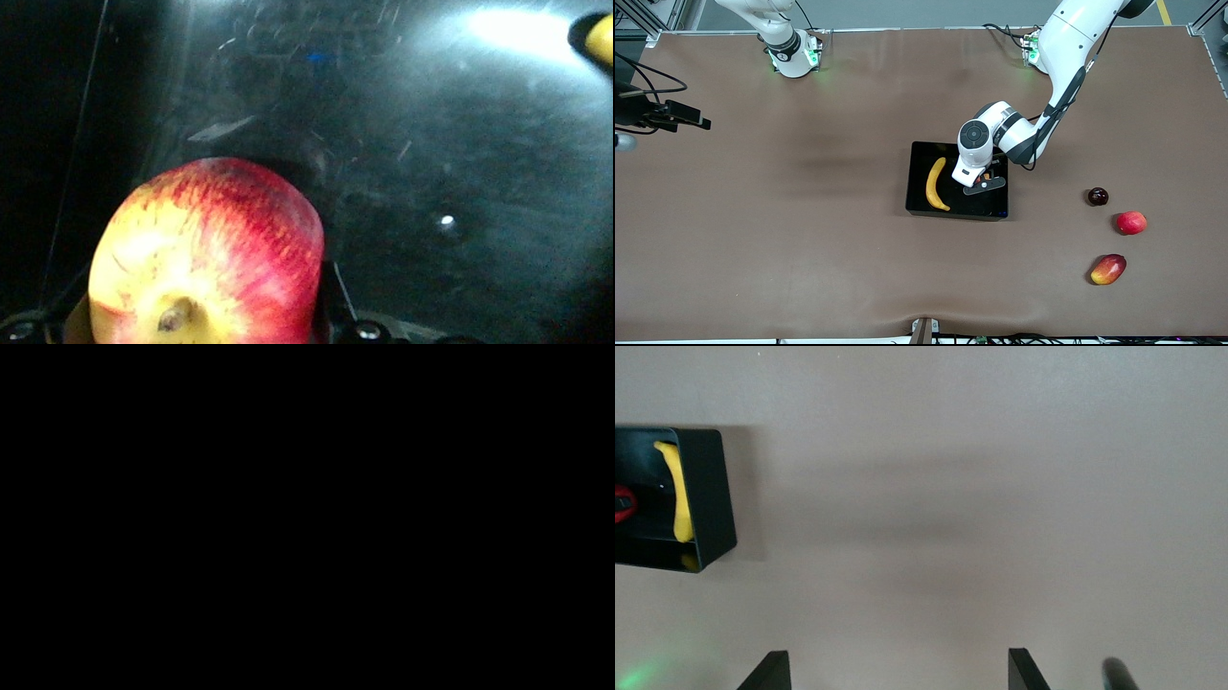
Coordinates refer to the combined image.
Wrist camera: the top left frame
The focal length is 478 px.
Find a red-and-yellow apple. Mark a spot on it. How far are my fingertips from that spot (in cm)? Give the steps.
Where the fingertips would meet: at (210, 299), depth ≈ 16.4 cm
Red-and-yellow apple: at (204, 282), depth ≈ 11.8 cm
Ahead = object depth - fingertip depth = 11.8 - 16.4 = -4.6 cm
Right of the fingertips ≈ 0.2 cm
Down from the fingertips ≈ -2.2 cm
Straight-line distance = √(ahead² + right² + down²) = √((-4.6)² + 0.2² + (-2.2)²) = 5.1 cm
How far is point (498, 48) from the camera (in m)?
0.163
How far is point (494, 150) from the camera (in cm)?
16.8
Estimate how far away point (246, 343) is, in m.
0.118
